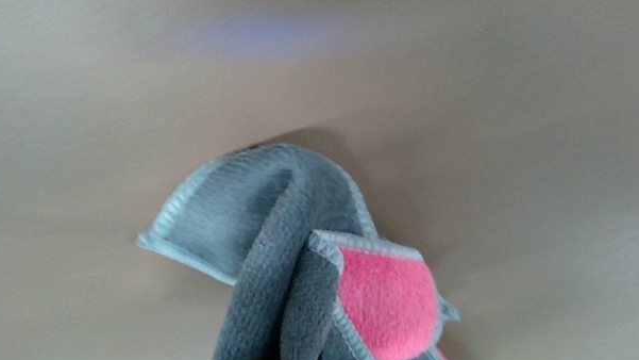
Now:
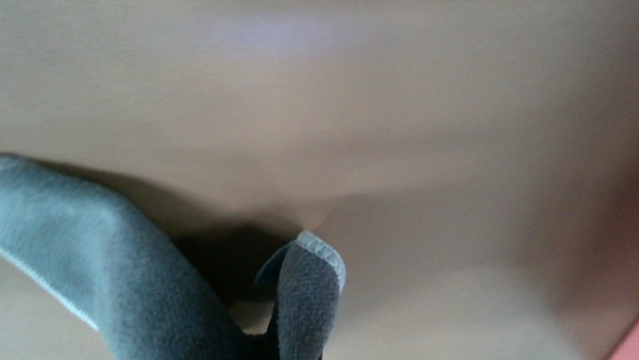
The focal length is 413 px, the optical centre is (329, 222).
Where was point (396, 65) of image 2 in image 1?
out of view
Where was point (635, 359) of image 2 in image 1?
out of view
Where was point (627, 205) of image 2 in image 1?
out of view
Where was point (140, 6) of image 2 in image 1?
out of view
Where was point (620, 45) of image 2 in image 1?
out of view
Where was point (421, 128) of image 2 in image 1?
out of view
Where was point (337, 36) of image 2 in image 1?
out of view
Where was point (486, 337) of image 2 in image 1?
out of view
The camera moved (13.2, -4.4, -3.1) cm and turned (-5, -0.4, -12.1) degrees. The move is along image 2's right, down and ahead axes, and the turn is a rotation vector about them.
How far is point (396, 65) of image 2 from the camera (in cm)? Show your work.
Match in image 1: out of view, so can't triangulate
Estimated depth ≈ 14.1 cm
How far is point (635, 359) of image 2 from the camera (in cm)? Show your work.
Match in image 1: out of view, so can't triangulate
Estimated depth ≈ 23.0 cm
